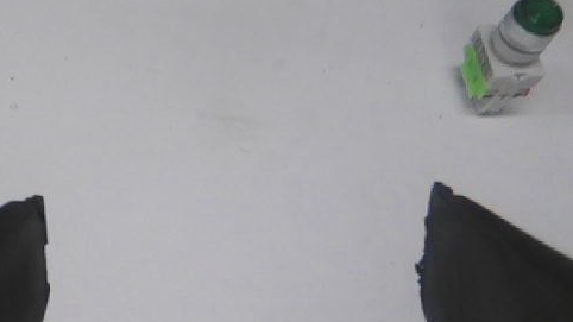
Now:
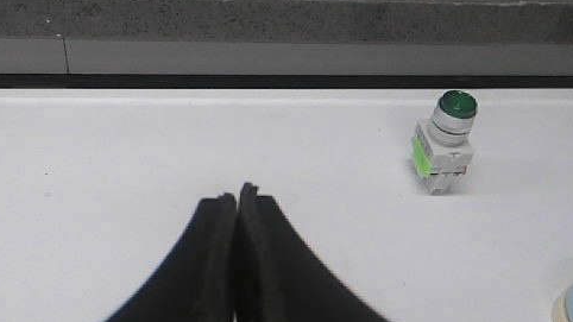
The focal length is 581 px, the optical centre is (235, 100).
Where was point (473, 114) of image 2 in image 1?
[555, 30]
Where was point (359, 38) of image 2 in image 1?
out of view
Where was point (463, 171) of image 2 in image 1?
[524, 93]
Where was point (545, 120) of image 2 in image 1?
out of view
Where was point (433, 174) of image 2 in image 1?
[487, 96]
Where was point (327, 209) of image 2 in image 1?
[351, 131]
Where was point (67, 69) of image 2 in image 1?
out of view
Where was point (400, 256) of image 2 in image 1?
hidden
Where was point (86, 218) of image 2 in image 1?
[59, 136]
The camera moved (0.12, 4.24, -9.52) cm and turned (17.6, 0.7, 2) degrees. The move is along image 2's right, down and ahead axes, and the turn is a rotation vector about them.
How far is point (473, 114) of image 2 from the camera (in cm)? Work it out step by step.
In image 1: (555, 30)
Lens distortion: small
Corrected for the turn = (555, 30) rotated by (-17.6, -0.7, -2) degrees = (549, 199)
Shift in y = 199 − 114 = 85 px
Pixels from centre = 199 − 100 = 99 px
Depth = (focal length × move down − pixels from centre × move ahead) ÷ shift = (581 × 4.24 − 99 × (-9.52)) ÷ 85 = (2463.44 − (-942.48)) ÷ 85 = 3405.92 ÷ 85 = 40.1 cm
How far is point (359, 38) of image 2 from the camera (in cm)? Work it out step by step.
In image 1: out of view, so can't triangulate
Depth by eye ≈ 48.7 cm
